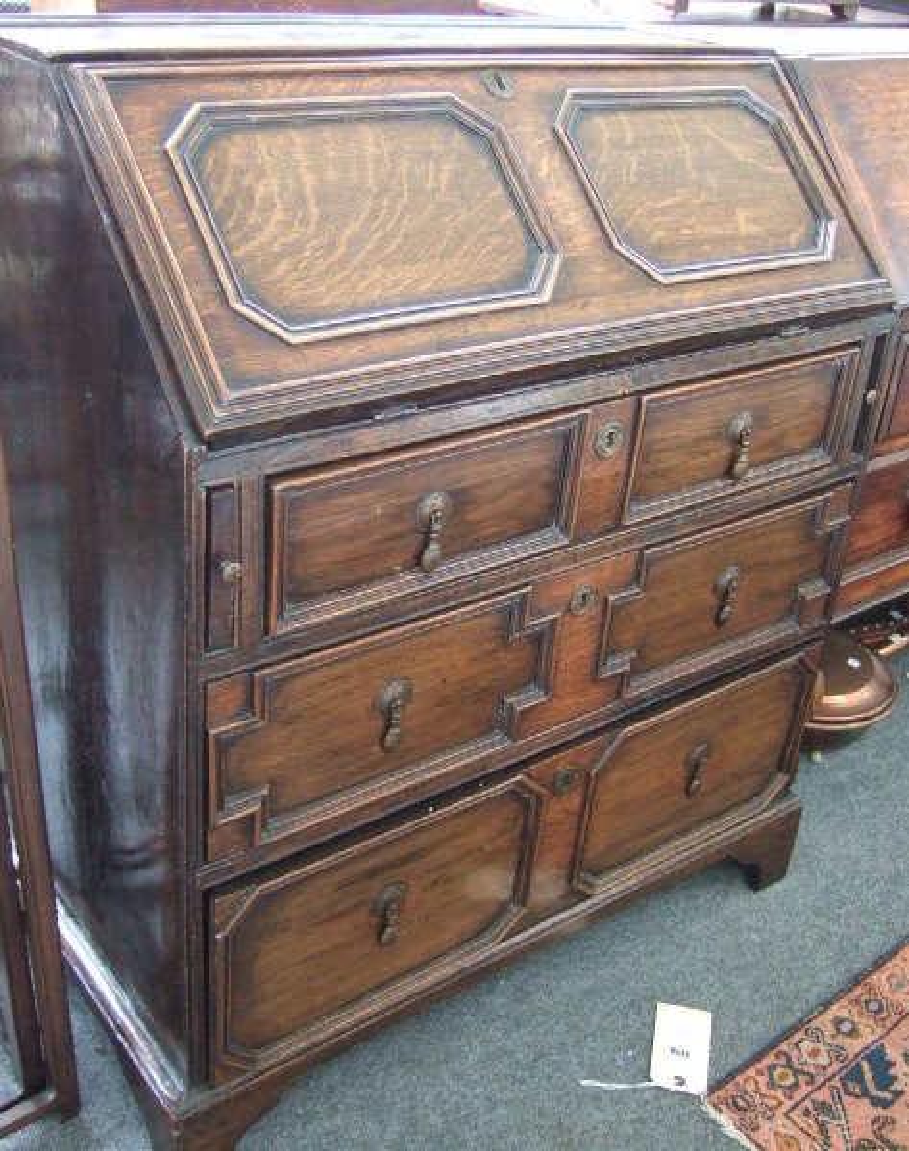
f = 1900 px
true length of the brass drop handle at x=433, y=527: 0.07m
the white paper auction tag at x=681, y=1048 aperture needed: 0.06m
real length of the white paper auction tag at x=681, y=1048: 0.09m
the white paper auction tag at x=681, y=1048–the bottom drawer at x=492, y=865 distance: 0.33m
